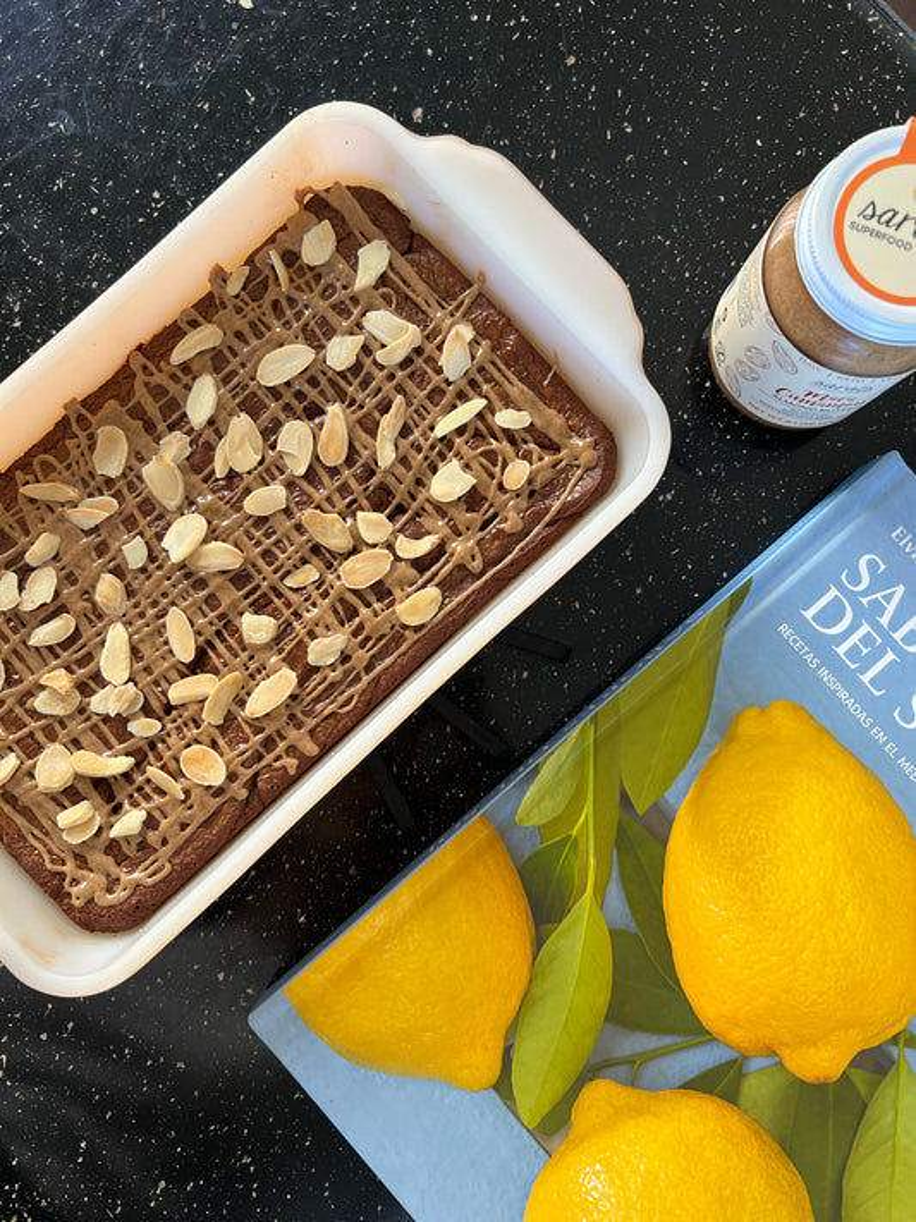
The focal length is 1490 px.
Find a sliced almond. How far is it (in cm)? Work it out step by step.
Pixel: (390, 433)
Edge pixels: (380, 468), (401, 396)
Size in pixels = sqrt((401 - 380)**2 + (468 - 396)**2) = 75 px
Physical size ~ 2.1 cm
Distance from the camera = focal length * physical size / size in pixels = 1490 * 2.1 / 75 = 41.7 cm
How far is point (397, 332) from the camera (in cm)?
42.0
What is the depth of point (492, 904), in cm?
43.5
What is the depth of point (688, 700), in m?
0.439
